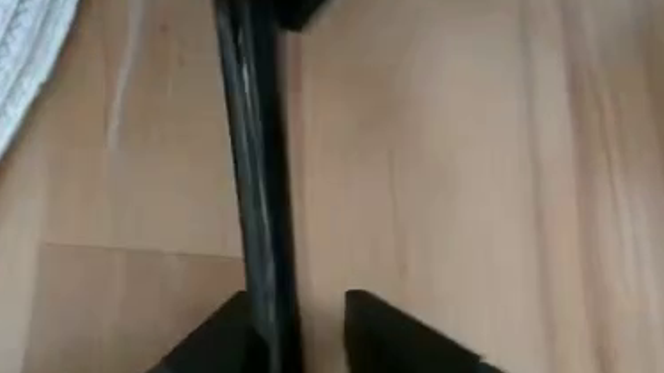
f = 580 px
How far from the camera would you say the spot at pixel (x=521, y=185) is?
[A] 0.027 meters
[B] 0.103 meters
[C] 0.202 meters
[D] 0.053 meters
B
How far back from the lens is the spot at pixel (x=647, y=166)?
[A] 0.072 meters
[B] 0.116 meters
B
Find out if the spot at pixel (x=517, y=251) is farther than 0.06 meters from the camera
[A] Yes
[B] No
A
